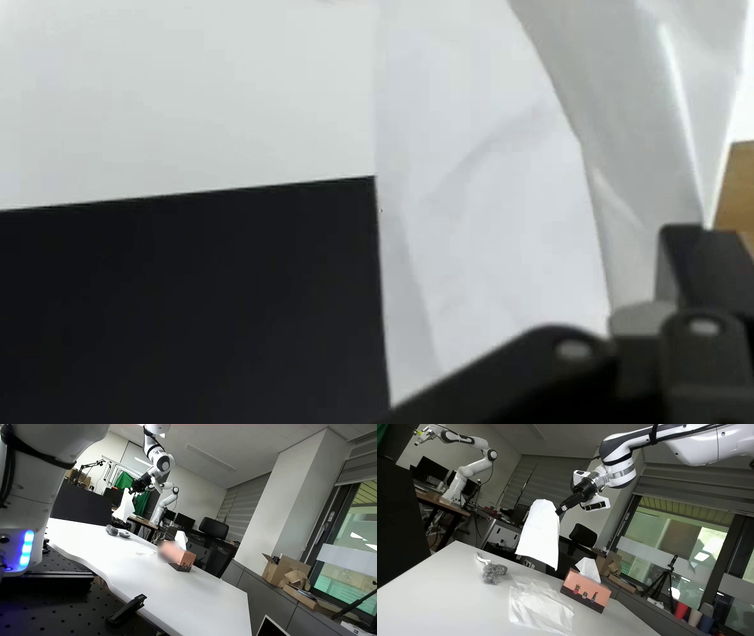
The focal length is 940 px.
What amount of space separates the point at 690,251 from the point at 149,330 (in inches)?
23.61

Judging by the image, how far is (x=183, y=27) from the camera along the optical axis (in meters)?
0.514

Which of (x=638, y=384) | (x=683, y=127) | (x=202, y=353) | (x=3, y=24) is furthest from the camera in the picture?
(x=202, y=353)

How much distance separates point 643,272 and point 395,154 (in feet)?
1.401

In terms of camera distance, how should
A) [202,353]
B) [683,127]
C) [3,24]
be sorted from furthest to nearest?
[202,353], [3,24], [683,127]

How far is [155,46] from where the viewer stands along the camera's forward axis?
52.3 cm

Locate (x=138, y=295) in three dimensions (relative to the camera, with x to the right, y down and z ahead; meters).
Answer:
(-0.164, 0.058, 0.700)

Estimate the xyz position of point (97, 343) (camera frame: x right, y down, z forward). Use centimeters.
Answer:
(-19.2, 9.3, 70.6)

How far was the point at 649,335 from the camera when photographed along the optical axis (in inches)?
5.20

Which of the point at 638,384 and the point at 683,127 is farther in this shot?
the point at 683,127

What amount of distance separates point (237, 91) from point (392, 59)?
89 millimetres

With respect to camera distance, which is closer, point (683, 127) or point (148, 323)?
point (683, 127)

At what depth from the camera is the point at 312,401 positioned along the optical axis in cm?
68.1

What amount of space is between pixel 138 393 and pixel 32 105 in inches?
9.07

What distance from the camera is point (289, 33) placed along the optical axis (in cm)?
51.9

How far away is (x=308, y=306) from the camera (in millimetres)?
694

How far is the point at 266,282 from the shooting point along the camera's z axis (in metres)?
0.686

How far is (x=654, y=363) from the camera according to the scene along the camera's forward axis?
0.400ft

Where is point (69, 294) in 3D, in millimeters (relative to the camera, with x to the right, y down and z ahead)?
(-212, 58, 711)

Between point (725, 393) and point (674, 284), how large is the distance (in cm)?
4.6

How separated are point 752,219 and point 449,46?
155.2 centimetres

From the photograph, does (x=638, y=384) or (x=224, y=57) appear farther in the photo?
(x=224, y=57)

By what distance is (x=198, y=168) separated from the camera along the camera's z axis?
59.3 centimetres
